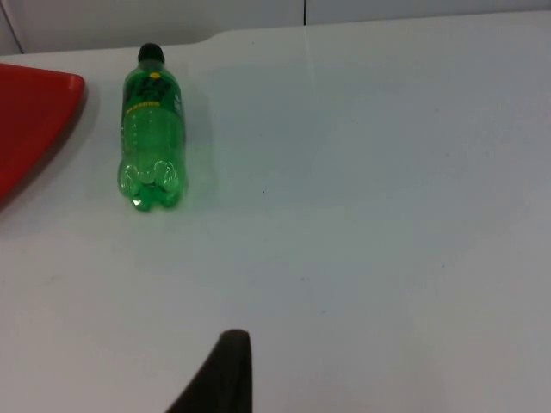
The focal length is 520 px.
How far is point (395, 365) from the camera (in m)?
0.403
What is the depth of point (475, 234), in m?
0.482
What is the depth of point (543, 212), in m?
0.497
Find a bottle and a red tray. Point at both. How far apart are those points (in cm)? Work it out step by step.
Bottle: at (151, 172), depth ≈ 48.9 cm
Red tray: at (39, 99), depth ≈ 63.4 cm
Offset in the image plane ≈ 19.5 cm
Depth offset = 63.4 - 48.9 = 14.5 cm
Distance = √(offset in the image plane² + depth offset²) = √(19.5² + 14.5²) = 24.3 cm
